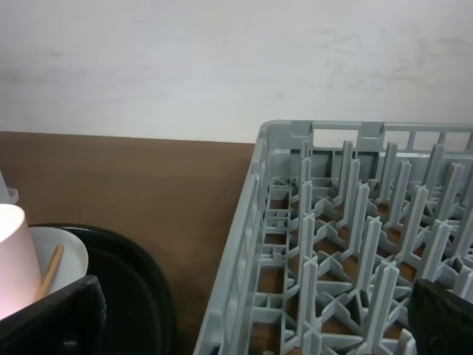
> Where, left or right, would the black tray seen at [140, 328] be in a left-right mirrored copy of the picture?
right
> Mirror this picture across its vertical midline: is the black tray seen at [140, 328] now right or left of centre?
right
